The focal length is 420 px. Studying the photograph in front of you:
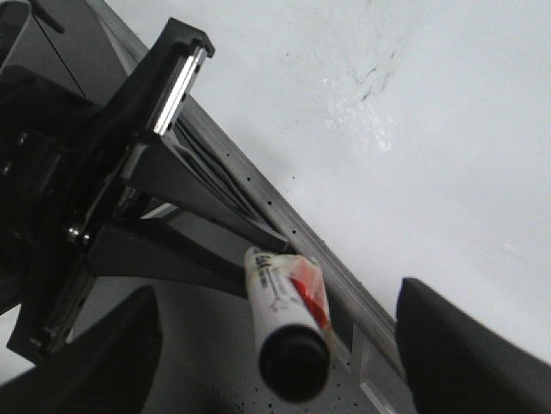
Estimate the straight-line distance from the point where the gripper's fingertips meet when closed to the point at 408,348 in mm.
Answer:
34

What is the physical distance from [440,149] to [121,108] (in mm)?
162

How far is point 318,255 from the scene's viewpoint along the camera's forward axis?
280 mm

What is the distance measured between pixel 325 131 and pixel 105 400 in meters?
0.227

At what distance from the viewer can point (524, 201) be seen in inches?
7.94

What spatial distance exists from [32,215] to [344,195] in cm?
17.4

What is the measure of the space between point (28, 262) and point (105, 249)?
3.3cm

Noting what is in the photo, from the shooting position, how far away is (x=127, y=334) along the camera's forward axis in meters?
0.091

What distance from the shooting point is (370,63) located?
26.2 centimetres

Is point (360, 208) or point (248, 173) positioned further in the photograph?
point (248, 173)

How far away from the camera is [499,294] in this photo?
20.7 cm

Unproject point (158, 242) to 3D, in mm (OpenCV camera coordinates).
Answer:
(-47, 18, 167)

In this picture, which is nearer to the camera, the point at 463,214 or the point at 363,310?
the point at 463,214

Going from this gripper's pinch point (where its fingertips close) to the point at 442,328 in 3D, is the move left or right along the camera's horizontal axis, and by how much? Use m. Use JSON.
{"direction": "right", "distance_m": 0.033}

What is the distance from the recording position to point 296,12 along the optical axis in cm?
30.4

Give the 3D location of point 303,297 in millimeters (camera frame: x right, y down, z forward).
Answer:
(7, 26, 113)

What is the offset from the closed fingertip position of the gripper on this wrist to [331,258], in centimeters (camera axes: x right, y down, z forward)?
(3.3, 0.7, 15.7)

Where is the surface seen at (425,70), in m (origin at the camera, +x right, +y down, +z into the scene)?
(0.082, -0.071, 0.238)

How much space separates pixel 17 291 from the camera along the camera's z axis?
0.584ft

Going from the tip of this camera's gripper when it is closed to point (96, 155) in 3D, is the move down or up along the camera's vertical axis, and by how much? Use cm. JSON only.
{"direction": "up", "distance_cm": 4.9}

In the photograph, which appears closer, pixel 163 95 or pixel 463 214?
pixel 163 95

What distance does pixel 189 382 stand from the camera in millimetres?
1186

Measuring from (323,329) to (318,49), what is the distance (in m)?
0.231

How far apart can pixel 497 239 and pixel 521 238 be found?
1.1 cm

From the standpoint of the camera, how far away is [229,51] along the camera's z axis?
1.161 feet

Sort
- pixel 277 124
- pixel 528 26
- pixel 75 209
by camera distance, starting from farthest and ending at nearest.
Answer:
pixel 277 124 > pixel 528 26 > pixel 75 209

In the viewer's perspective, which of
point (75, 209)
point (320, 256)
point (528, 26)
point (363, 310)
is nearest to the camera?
point (75, 209)
